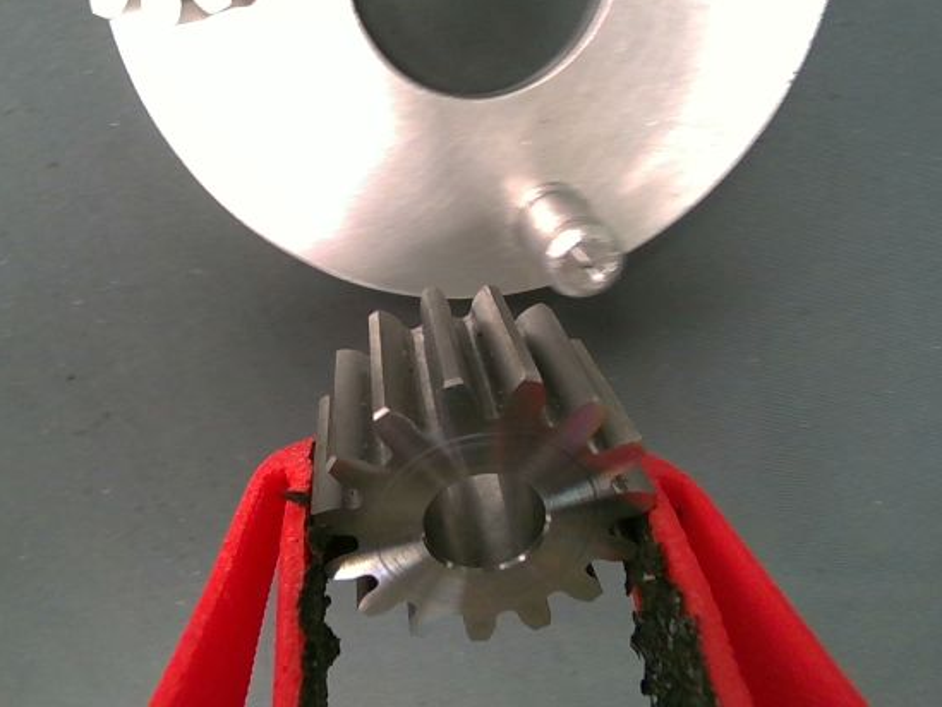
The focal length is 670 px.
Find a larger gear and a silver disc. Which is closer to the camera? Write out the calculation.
Larger gear: pixel (481, 450), depth: about 7.7 cm
Silver disc: pixel (388, 182), depth: about 14.2 cm
Compare the depths: 7.7 < 14.2
Closer: larger gear
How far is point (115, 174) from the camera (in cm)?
14.2
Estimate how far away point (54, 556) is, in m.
0.183
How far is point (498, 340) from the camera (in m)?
0.084
